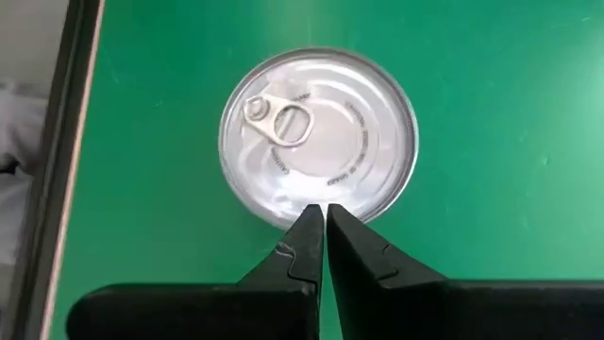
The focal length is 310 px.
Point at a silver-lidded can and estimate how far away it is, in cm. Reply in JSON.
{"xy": [317, 140], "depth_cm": 14.1}
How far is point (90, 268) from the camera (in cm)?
15.7
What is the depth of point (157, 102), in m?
0.18
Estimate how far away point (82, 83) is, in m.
0.18
